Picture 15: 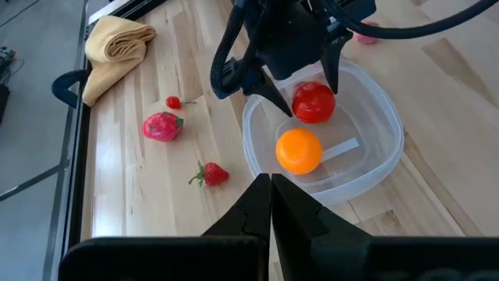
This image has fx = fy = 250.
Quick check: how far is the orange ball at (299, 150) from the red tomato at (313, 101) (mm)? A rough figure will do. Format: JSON {"result_mm": 64}
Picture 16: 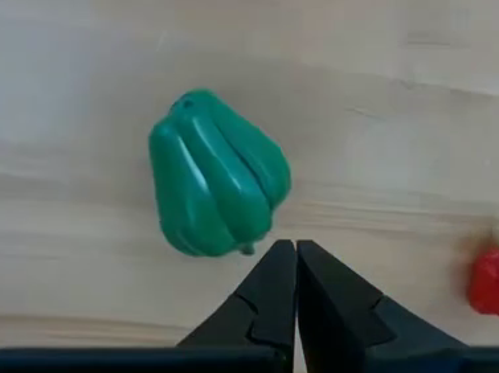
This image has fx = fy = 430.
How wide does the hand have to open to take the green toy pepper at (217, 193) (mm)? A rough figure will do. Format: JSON {"result_mm": 48}
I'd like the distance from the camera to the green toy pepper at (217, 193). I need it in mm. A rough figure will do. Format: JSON {"result_mm": 132}
